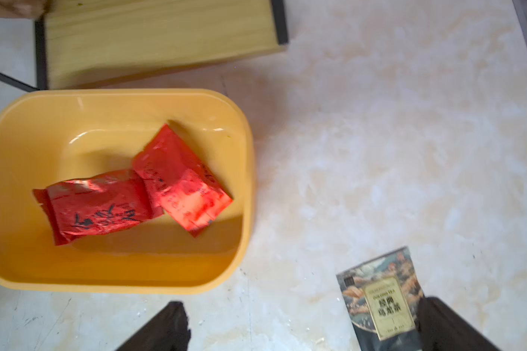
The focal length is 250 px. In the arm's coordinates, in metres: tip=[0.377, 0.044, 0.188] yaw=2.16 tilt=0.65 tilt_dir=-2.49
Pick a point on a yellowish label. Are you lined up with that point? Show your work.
Yellowish label: at (386, 302)
Going straight down, the gripper lands at: (309, 260)
Offset right in the image ≈ 0.080 m
Offset up in the image ≈ -0.039 m
Image right, in the arm's axes = (cos(yaw), sin(yaw)) = (cos(2.16), sin(2.16)) = (-0.556, 0.831)
Image up, in the arm's axes = (-sin(yaw), cos(yaw)) = (-0.831, -0.556)
Move = offset right · image right + offset up · image up = 0.080 · (-0.556, 0.831) + (-0.039) · (-0.831, -0.556) = (-0.012, 0.088) m
Target = tip + move = (0.377, 0.044) + (-0.012, 0.088) = (0.365, 0.132) m
Length of the move = √((-0.012)² + 0.088²) = 0.089 m
Lined up (within 0.02 m)? 0.089 ≥ 0.02, so no
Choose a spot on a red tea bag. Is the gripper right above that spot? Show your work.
Red tea bag: at (183, 185)
Going straight down, the gripper lands at: (309, 260)
Offset right in the image ≈ -0.130 m
Offset up in the image ≈ 0.071 m
Image right, in the arm's axes = (cos(yaw), sin(yaw)) = (cos(2.16), sin(2.16)) = (-0.556, 0.831)
Image up, in the arm's axes = (-sin(yaw), cos(yaw)) = (-0.831, -0.556)
Move = offset right · image right + offset up · image up = -0.130 · (-0.556, 0.831) + 0.071 · (-0.831, -0.556) = (0.013, -0.148) m
Target = tip + move = (0.377, 0.044) + (0.013, -0.148) = (0.390, -0.104) m
Length of the move = √(0.013² + (-0.148)²) = 0.149 m
Lined up (within 0.02 m)? 0.149 ≥ 0.02, so no
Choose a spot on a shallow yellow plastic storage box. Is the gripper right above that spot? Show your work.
Shallow yellow plastic storage box: at (63, 134)
Going straight down, the gripper lands at: (309, 260)
Offset right in the image ≈ -0.273 m
Offset up in the image ≈ 0.126 m
Image right, in the arm's axes = (cos(yaw), sin(yaw)) = (cos(2.16), sin(2.16)) = (-0.556, 0.831)
Image up, in the arm's axes = (-sin(yaw), cos(yaw)) = (-0.831, -0.556)
Move = offset right · image right + offset up · image up = -0.273 · (-0.556, 0.831) + 0.126 · (-0.831, -0.556) = (0.047, -0.297) m
Target = tip + move = (0.377, 0.044) + (0.047, -0.297) = (0.424, -0.253) m
Length of the move = √(0.047² + (-0.297)²) = 0.301 m
Lined up (within 0.02 m)? 0.301 ≥ 0.02, so no
